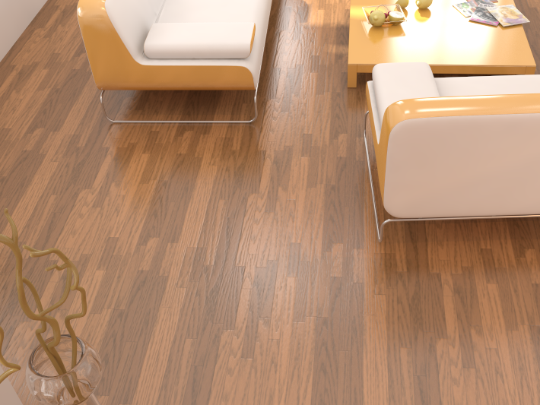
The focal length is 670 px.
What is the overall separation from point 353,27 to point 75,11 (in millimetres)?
1952

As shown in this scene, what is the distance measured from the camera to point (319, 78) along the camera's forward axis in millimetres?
3877

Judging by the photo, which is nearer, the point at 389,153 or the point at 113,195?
the point at 389,153

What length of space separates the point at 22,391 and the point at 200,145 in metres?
1.52

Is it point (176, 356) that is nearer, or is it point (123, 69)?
point (176, 356)

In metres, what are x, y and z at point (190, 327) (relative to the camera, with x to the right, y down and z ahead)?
(-0.30, 0.48, 2.57)

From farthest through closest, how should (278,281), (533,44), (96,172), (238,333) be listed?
(533,44)
(96,172)
(278,281)
(238,333)

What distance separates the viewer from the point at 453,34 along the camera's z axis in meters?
3.87

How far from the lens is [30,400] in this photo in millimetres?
2368

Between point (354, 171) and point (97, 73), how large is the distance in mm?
1375

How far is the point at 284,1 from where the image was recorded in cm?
465

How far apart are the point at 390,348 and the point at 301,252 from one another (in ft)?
1.97

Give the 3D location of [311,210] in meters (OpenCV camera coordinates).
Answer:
(0.19, 0.04, 3.03)

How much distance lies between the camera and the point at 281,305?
2.63 meters

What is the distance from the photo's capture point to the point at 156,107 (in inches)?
147

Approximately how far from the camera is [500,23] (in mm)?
3923

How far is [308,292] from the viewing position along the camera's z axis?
267cm

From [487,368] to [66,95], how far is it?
2733 mm

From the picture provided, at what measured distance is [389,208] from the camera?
8.77 ft

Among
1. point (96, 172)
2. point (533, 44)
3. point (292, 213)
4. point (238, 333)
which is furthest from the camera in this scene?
point (533, 44)

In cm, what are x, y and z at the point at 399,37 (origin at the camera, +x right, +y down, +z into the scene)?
(74, -94, 387)

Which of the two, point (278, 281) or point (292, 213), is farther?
point (292, 213)

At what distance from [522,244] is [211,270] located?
131cm
